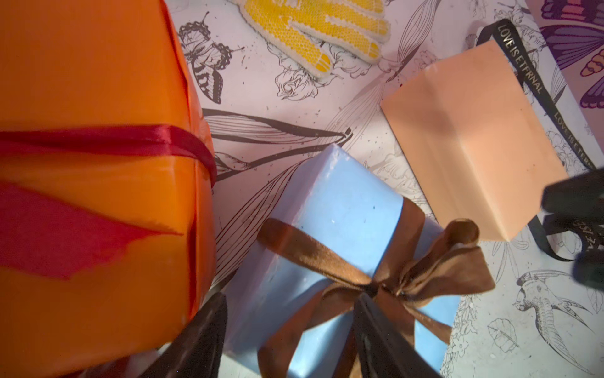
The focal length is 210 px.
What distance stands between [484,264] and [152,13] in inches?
8.37

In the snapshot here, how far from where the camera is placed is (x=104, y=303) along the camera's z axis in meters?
0.07

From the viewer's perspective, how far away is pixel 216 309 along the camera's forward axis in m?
0.08

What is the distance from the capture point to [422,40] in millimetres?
297

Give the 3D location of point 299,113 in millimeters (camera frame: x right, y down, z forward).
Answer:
(8, -71, 225)

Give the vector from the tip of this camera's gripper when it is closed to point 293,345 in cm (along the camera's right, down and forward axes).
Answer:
(0.1, 1.8, 0.2)

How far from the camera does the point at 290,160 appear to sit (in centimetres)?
21.4

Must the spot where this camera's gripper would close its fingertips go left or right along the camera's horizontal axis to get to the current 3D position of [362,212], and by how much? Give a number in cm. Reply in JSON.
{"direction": "right", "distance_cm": 4.5}

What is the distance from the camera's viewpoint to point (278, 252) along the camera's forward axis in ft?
0.38

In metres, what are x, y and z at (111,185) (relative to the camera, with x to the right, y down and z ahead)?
(-0.061, 0.000, 0.072)

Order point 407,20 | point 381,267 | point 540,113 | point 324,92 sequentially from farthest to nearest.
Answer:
point 540,113, point 407,20, point 324,92, point 381,267

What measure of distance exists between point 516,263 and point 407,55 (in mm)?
289

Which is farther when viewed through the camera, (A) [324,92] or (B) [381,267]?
(A) [324,92]

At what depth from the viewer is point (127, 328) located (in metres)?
0.07

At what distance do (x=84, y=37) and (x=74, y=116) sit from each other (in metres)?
0.03

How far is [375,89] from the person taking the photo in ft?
0.85

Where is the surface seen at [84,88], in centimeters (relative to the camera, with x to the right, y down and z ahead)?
(-7.4, -3.3, 7.5)

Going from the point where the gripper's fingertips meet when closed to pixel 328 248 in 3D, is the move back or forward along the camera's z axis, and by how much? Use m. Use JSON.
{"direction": "forward", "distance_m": 0.027}

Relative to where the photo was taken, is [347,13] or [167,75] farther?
[347,13]

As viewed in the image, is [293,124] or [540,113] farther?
[540,113]

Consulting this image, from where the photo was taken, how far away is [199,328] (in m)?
0.07

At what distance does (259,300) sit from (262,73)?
20.0 cm

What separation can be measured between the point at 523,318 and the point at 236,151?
385mm

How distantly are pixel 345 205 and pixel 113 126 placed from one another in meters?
0.12

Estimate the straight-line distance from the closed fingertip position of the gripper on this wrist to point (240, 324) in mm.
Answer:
29

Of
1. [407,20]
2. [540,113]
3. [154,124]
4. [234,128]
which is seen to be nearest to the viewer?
[154,124]

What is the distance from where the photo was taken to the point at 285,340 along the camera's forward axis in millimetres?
99
